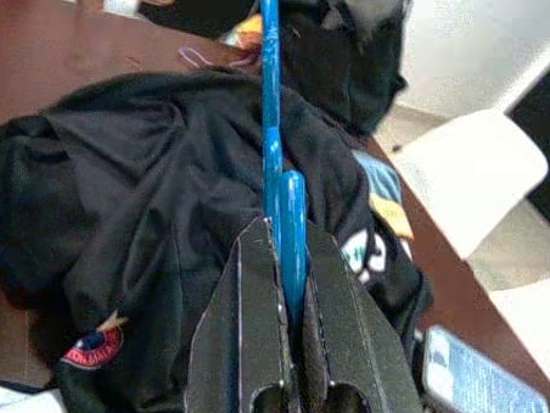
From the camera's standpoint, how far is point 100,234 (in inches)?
13.47

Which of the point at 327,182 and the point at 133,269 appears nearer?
the point at 133,269

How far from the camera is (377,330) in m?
0.078

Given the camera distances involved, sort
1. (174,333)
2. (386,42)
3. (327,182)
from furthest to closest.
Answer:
1. (386,42)
2. (327,182)
3. (174,333)

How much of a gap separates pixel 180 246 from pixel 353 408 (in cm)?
28.3

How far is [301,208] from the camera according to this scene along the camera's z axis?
0.302 feet

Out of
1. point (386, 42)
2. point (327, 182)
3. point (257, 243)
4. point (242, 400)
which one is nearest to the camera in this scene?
point (242, 400)

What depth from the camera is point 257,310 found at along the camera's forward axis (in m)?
0.077

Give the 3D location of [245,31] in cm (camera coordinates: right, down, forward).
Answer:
(-5.2, -30.2, 83.0)

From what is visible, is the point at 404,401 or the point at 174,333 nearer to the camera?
the point at 404,401

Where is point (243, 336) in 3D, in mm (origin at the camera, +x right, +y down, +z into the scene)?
(-5, 19, 72)

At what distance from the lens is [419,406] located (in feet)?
0.230

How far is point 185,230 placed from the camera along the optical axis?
35.1cm

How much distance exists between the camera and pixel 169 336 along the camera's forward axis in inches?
12.74

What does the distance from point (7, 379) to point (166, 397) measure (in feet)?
0.420

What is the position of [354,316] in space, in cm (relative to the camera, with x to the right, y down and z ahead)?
(1.2, 1.7, 7.8)

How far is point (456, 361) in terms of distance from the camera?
1.776 feet

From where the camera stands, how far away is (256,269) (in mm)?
85

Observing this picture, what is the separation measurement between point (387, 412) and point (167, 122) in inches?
15.73

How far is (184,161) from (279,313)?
0.339 m

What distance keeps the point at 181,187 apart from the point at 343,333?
1.040ft

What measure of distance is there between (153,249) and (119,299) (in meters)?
0.040

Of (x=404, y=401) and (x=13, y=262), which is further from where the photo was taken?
(x=13, y=262)
